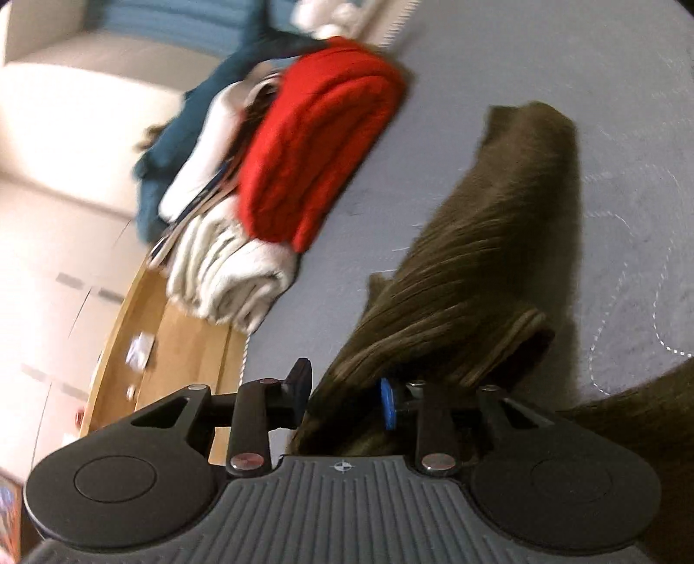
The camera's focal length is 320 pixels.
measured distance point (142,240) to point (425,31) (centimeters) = 132
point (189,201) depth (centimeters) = 95
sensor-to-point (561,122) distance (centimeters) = 20
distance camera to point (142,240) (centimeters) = 119
